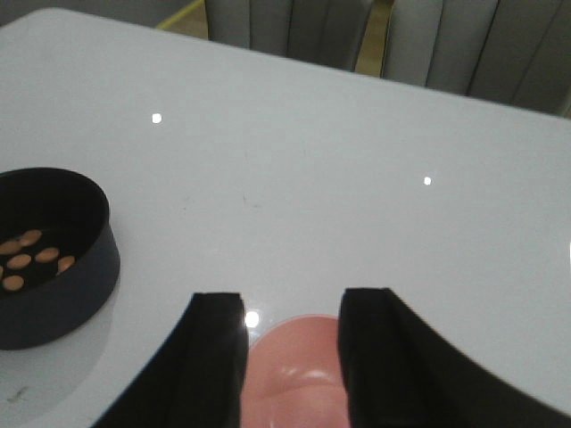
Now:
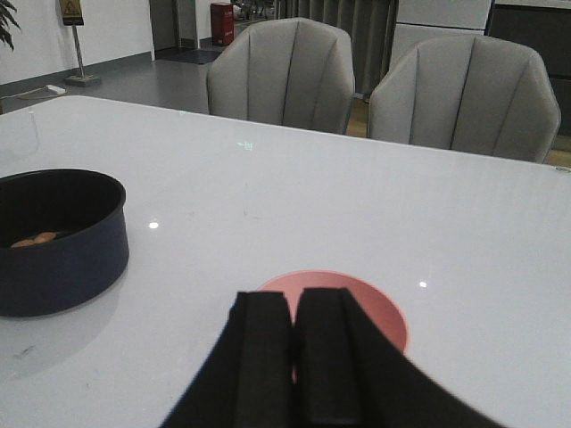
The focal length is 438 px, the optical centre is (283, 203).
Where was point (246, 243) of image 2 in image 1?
[245, 242]
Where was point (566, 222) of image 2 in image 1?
out of view
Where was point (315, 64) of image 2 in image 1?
out of view
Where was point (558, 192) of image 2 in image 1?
out of view
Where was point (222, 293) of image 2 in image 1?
hidden
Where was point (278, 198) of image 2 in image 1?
[281, 174]
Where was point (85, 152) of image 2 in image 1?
[67, 103]
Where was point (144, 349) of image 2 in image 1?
hidden
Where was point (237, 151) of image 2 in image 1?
[236, 101]
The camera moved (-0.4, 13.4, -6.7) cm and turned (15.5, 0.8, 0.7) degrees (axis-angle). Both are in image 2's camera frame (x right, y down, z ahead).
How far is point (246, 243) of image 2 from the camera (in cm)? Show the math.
In image 1: (245, 242)
Lens distortion: small
Corrected for the turn = (245, 242) rotated by (-15.5, -0.8, -0.7) degrees = (237, 368)
Parallax in y = 368 - 243 = 125 px
Pixels from centre = 368 - 203 = 165 px
Depth = (focal length × move down - pixels from centre × move ahead) / parallax = (438 × 13.4 - 165 × (-6.7)) / 125 = (5869.2 - (-1105.5)) / 125 = 6974.7 / 125 = 55.8 cm
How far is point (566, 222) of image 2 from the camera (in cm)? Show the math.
In image 1: out of view, so can't triangulate
Depth ≈ 63.5 cm
